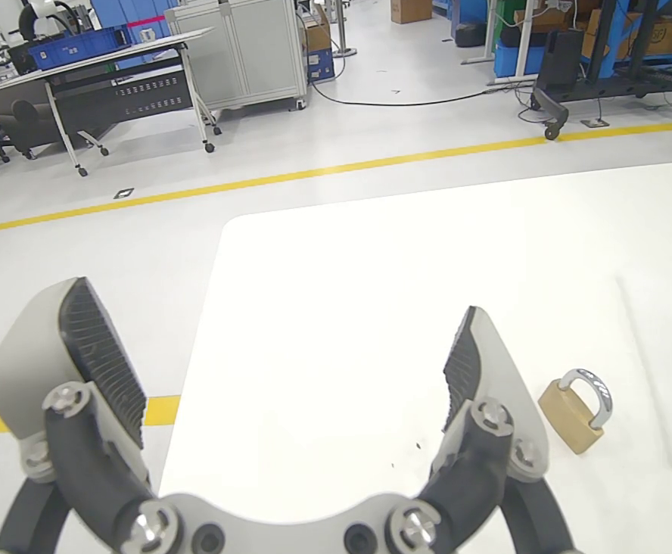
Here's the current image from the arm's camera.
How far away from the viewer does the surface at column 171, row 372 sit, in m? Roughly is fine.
Around 1.16 metres.

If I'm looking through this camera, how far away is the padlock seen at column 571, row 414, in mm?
It's about 258 millimetres away.

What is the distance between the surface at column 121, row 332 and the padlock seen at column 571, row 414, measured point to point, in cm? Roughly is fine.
Looks like 144 centimetres.

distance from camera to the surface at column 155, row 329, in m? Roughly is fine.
Depth: 1.31 metres.

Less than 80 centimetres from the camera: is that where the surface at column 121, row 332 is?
nope

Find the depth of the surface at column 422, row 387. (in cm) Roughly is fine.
The camera is 31 centimetres from the surface at column 422, row 387.

